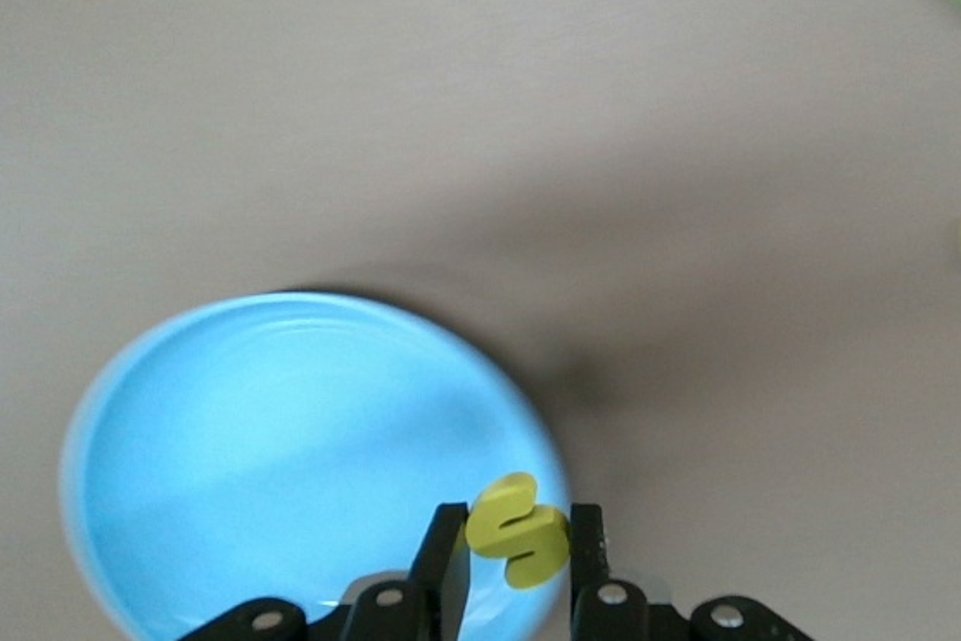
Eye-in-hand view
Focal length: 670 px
Width of the blue plate please. Round it.
=> 0.19 meters
How far is the blue plate from where the picture was taken? Round it.
=> 0.28 meters
